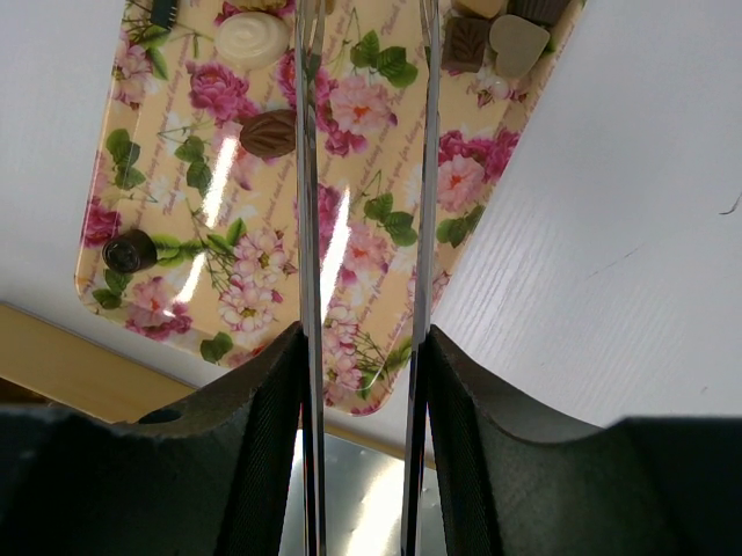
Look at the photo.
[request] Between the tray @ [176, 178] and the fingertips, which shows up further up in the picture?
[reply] The tray @ [176, 178].
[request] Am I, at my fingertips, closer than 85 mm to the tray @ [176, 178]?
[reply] No.
